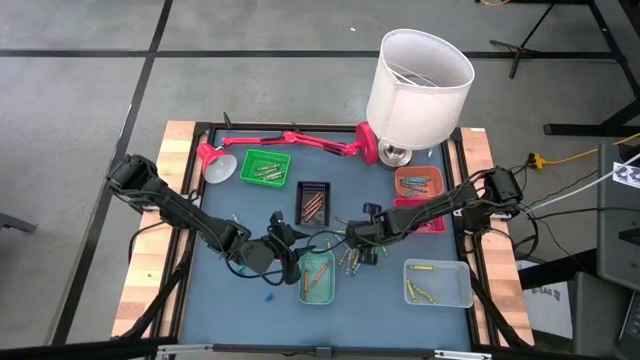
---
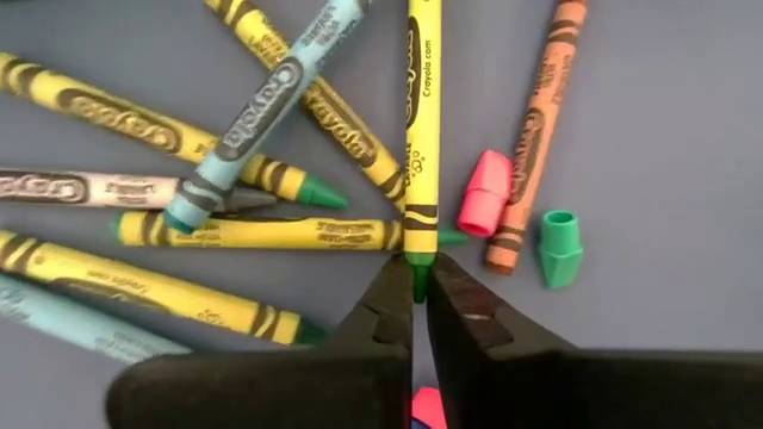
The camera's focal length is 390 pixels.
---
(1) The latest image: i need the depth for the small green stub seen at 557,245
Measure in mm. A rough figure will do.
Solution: 113 mm
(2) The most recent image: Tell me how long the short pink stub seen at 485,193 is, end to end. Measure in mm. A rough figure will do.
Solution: 25 mm
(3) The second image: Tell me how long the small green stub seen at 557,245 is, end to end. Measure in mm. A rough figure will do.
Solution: 24 mm
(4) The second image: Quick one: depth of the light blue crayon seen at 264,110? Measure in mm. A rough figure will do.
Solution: 93 mm
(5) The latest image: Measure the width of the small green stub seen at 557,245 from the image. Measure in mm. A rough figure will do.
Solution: 12 mm
